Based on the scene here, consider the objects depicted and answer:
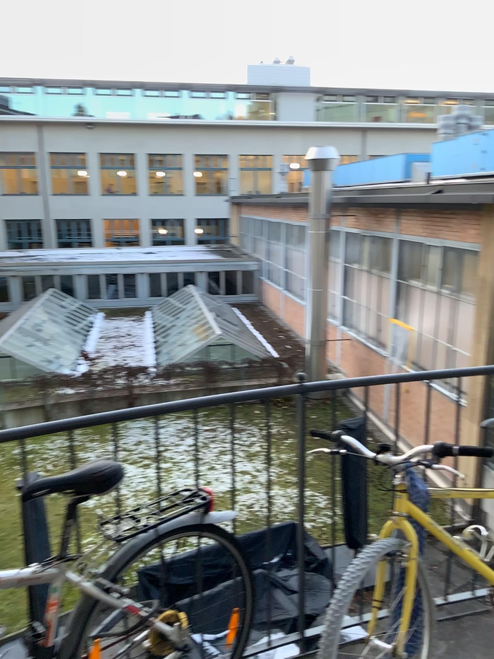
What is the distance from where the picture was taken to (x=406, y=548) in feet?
5.88

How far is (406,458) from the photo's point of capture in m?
1.68

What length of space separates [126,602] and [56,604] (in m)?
0.20

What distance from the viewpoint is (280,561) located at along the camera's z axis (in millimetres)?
1940

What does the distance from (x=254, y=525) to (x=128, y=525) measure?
48 cm

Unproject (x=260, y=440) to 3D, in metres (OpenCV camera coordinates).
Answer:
(0.05, 0.40, 1.84)

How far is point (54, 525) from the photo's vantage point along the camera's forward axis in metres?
1.43

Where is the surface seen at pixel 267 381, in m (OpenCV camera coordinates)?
(0.07, 0.20, 1.82)

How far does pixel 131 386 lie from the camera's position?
5.49 feet

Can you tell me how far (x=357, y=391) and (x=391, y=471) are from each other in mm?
294

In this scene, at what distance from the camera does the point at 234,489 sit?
71.7 inches

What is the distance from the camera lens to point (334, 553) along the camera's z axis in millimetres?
1982

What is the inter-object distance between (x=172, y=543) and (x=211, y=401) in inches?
17.7

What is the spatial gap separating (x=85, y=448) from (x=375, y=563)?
984mm

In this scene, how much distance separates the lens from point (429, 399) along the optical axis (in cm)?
201

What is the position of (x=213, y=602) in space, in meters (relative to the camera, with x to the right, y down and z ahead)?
(-0.10, 0.91, 1.76)

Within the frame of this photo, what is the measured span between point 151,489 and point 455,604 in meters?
1.37

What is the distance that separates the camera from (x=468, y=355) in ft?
6.61
